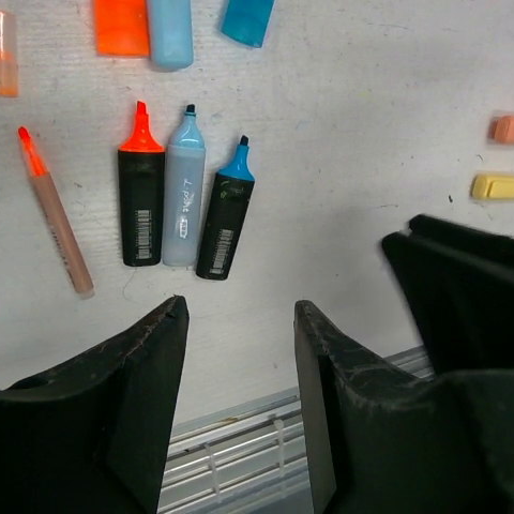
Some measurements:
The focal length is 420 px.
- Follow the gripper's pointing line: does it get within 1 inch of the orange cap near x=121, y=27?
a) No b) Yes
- a) No
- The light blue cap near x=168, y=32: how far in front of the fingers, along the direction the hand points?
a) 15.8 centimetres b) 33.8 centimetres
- a) 15.8 centimetres
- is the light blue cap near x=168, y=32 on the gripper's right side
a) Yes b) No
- b) No
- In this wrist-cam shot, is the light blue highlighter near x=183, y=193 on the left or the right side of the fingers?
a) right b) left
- b) left
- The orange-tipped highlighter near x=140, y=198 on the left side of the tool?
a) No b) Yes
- b) Yes
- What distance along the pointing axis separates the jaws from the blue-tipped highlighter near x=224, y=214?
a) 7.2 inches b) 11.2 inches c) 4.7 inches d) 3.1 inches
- c) 4.7 inches
